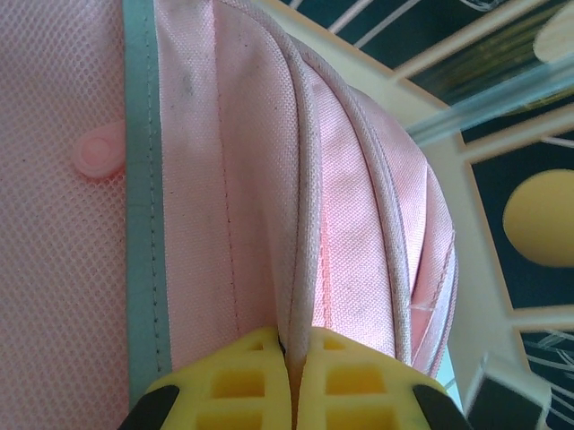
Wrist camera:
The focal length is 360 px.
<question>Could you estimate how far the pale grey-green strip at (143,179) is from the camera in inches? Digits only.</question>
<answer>4.1</answer>
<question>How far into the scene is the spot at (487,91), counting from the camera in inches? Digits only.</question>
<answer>27.4</answer>
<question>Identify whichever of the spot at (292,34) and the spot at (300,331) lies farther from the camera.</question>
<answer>spot at (292,34)</answer>
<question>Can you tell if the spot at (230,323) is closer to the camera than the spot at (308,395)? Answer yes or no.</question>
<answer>no</answer>
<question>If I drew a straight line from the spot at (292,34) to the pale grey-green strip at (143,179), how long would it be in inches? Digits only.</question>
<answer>15.5</answer>
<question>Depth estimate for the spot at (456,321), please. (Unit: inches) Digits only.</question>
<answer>29.9</answer>
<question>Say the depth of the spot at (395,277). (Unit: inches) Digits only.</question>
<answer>4.3</answer>
